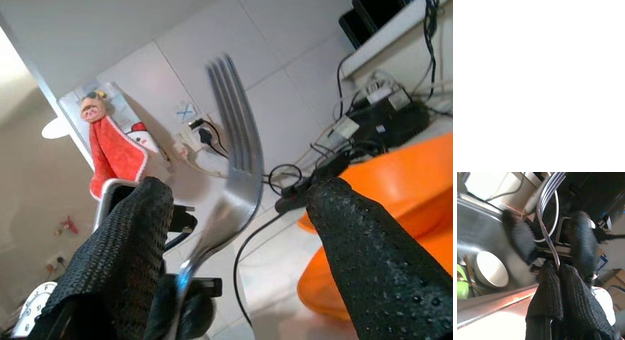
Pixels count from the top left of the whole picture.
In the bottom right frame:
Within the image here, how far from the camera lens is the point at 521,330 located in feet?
0.809

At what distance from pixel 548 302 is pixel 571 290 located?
14 millimetres

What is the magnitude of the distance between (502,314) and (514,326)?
3.0 centimetres

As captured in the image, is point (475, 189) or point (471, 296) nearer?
point (471, 296)

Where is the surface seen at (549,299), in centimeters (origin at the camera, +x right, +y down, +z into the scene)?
(0.4, 1.9, 6.2)

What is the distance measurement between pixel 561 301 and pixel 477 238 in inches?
23.86

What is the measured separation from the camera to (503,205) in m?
0.714

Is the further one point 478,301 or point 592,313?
point 478,301

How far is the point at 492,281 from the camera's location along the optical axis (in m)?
0.528

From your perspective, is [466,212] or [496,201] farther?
[496,201]

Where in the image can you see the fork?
[546, 203]

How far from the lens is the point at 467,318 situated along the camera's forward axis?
18.9 cm

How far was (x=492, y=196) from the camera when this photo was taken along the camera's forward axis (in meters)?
0.652

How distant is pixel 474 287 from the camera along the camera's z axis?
0.460m

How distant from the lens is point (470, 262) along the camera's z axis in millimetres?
526

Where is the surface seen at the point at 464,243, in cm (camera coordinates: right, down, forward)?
(-31.6, -5.3, 56.5)

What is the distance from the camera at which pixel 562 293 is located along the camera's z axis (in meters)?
0.069

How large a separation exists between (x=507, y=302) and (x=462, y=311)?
88 mm
